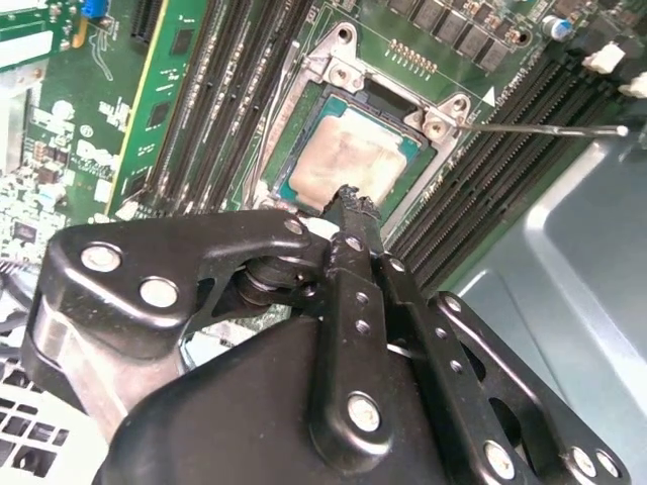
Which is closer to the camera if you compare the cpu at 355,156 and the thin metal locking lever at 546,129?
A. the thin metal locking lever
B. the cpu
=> A.
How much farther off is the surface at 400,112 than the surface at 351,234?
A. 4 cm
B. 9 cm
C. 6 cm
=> A.
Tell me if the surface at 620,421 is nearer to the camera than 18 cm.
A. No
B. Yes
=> B.
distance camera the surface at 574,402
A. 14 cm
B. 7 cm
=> A.
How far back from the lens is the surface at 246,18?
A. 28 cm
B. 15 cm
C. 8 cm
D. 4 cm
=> B.
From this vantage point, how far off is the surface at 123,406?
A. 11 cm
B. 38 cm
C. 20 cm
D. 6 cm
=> D.
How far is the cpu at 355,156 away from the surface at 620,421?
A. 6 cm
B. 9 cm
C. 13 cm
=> C.
